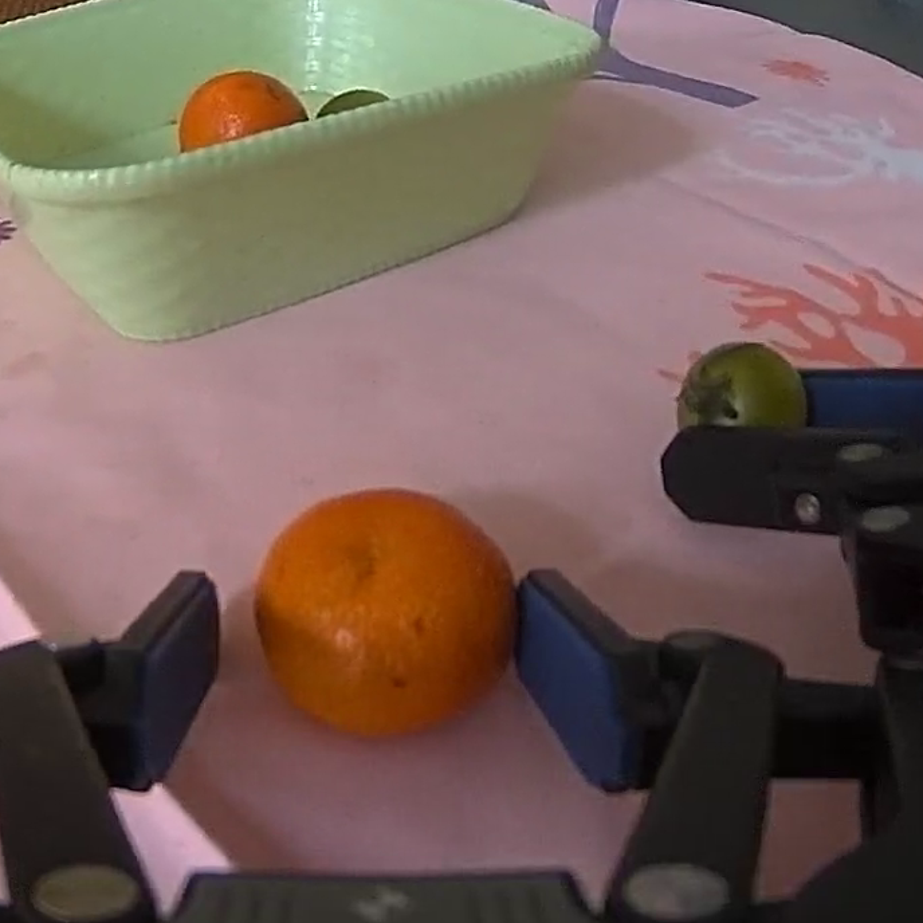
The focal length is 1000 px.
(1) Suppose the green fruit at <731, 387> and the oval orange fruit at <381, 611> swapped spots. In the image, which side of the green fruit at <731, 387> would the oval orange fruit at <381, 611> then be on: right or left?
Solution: Right.
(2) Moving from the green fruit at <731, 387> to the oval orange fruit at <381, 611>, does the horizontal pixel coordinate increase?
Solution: No.
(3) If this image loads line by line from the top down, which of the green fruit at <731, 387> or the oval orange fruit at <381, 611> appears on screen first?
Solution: The green fruit.
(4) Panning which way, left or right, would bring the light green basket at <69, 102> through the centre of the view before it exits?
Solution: Left.
